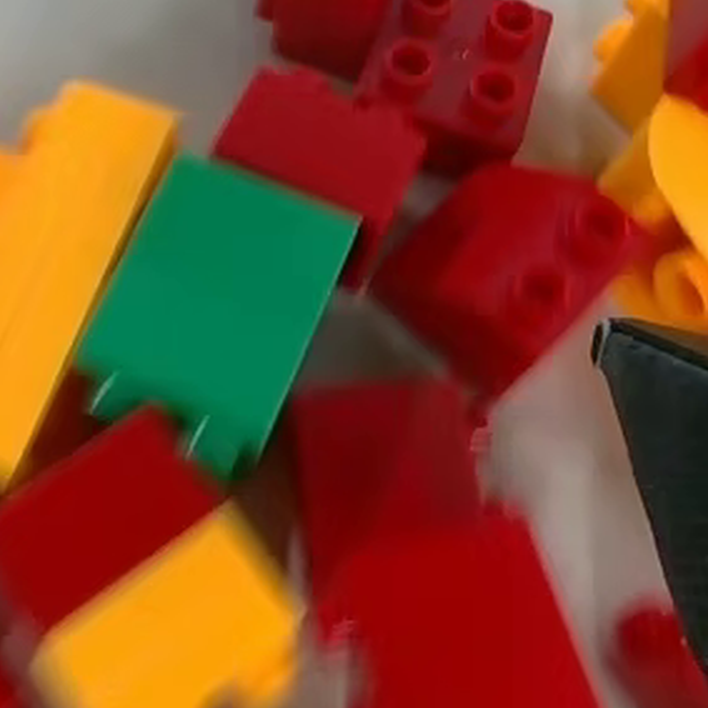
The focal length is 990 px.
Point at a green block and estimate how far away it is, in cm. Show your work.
Pixel: (201, 326)
Edges: (115, 270), (303, 353)
Size in pixels = √((303 - 115)² + (353 - 270)²) = 206 px
Actual size ≈ 2.6 cm
Depth = focal length · actual size / size in pixels = 990 · 2.6 / 206 = 12.5 cm
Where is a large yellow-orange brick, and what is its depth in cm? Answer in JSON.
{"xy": [28, 223], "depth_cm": 13.3}
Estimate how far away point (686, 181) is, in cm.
14.0
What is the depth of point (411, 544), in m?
0.119
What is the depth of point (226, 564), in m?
0.114
